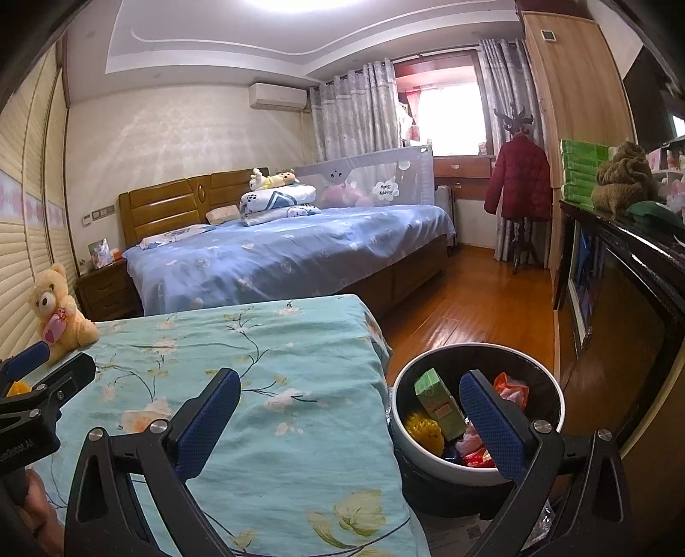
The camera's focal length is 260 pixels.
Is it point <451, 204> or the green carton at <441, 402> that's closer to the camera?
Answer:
Comparing how far point <451, 204> and the green carton at <441, 402> are from the camera, the nearer is the green carton at <441, 402>.
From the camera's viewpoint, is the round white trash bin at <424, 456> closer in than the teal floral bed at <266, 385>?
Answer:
yes
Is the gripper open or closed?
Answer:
It is wide open.
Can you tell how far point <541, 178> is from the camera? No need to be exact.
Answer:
Point <541, 178> is at a depth of 140 cm.
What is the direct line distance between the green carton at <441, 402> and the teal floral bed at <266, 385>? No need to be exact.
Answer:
The distance separating the green carton at <441, 402> and the teal floral bed at <266, 385> is roughly 19 cm.
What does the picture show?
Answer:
A bedroom with a blue-covered bed by the window, a teal floral-covered surface in front, a round bin of trash, and a dark red coat on a stand, seen past black gripper jaws.
